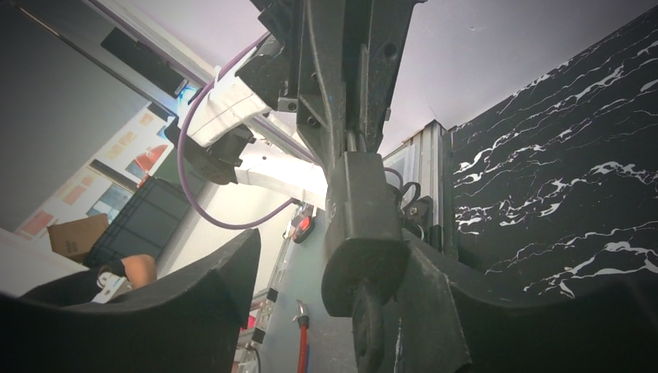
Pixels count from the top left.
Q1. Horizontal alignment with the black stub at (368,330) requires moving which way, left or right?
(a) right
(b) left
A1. a

